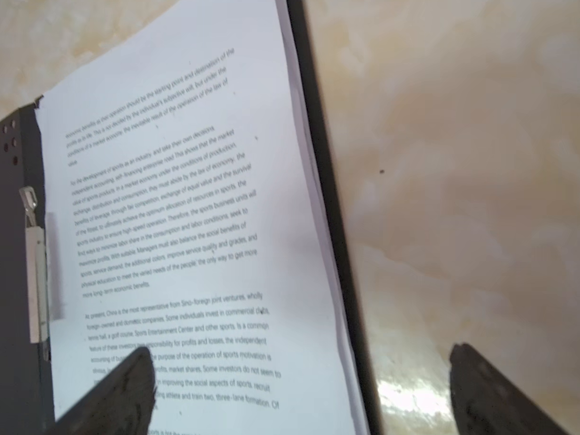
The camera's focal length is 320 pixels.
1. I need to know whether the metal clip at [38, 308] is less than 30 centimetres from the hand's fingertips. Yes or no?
yes
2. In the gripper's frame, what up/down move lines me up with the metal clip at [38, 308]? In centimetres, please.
down: 7.5 centimetres
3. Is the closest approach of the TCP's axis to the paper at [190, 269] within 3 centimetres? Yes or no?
no
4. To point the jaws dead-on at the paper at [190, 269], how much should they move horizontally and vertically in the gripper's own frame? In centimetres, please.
left: 5.8 centimetres; down: 3.0 centimetres
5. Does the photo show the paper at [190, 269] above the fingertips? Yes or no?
yes
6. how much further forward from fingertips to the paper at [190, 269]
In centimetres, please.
7.4 centimetres
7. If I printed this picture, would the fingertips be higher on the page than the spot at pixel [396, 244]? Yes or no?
no
